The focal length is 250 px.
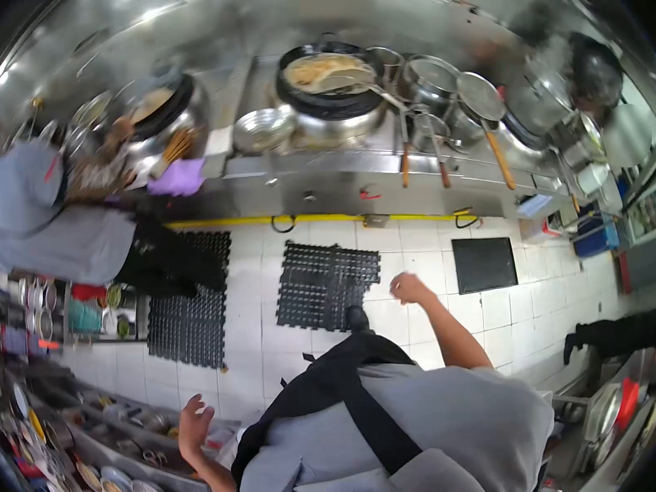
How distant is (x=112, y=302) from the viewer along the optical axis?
3.375 feet

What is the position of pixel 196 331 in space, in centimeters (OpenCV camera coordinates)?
(-78.1, 50.9, 128.8)

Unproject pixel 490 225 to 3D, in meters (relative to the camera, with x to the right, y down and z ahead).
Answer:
(1.261, -0.156, 1.655)

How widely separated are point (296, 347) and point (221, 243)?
30.33 inches

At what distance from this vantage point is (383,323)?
140.3 centimetres

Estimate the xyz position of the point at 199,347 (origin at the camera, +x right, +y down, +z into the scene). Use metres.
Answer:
(-0.750, 0.601, 1.258)

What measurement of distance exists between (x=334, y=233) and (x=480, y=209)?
1.113m

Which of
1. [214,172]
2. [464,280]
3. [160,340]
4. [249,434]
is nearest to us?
[249,434]

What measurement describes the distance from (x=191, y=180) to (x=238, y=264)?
73.0 centimetres

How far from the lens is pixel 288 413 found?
0.296m

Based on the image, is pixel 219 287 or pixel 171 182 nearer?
pixel 171 182

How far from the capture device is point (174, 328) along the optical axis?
126.4cm

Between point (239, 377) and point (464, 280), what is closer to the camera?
point (239, 377)

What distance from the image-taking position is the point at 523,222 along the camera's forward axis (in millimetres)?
1638

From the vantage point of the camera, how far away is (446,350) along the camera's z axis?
470 millimetres

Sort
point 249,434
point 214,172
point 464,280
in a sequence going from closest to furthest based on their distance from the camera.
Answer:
point 249,434 < point 214,172 < point 464,280

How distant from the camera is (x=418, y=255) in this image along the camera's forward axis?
5.040 ft

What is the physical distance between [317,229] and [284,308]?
0.511 meters

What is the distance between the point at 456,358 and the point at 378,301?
99.2cm

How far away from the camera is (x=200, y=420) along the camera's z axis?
399 millimetres

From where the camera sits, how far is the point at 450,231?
5.150ft

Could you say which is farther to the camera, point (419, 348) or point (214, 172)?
point (419, 348)

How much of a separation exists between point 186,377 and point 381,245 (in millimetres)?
1470
